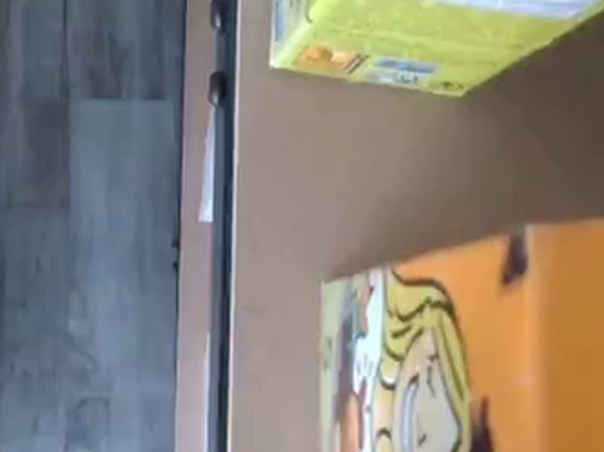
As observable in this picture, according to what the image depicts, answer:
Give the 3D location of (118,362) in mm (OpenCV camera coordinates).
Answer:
(-161, 120, 963)

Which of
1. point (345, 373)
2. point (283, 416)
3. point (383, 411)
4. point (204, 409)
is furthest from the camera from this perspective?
point (204, 409)

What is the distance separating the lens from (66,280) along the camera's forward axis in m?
0.965

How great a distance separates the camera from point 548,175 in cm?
26.9

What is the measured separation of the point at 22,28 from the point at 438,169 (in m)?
0.788

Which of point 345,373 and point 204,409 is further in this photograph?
point 204,409

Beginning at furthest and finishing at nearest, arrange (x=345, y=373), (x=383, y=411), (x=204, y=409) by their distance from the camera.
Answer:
(x=204, y=409)
(x=345, y=373)
(x=383, y=411)

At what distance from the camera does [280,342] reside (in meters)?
0.257

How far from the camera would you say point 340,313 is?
0.228 meters

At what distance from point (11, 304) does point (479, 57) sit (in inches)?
31.09

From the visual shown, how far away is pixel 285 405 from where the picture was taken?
25.5cm

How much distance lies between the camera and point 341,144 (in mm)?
263

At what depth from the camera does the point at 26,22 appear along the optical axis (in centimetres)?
98.3

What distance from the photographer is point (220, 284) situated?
27.6 cm

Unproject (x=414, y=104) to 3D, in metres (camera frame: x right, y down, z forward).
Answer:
(0.027, -0.030, 0.266)

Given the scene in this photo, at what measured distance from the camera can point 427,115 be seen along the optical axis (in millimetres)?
266

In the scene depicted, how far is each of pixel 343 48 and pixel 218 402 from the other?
0.095 m

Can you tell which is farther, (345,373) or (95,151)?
(95,151)

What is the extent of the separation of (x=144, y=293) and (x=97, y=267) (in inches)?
1.87

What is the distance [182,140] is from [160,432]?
0.261 m

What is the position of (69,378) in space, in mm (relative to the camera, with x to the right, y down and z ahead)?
(-203, 133, 956)

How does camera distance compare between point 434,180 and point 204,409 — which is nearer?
point 434,180

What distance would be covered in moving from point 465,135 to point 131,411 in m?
0.741
